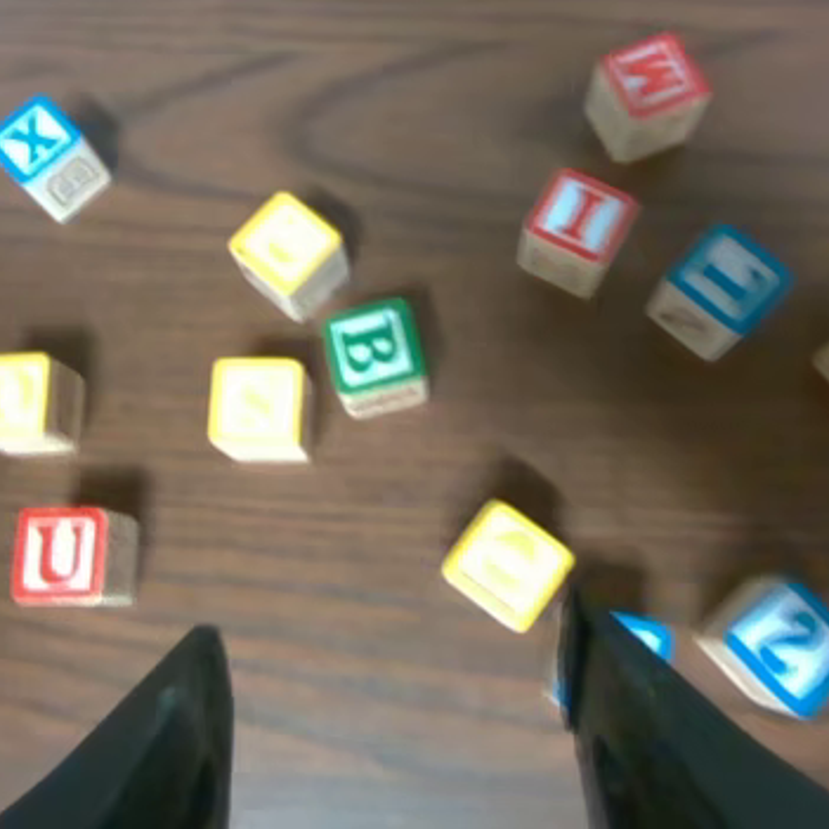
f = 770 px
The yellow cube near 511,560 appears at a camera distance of 23.8 cm.
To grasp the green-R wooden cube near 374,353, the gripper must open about 3.1 cm.
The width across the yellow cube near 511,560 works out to 3.3 cm.
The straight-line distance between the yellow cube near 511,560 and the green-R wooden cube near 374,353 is 8.2 cm.
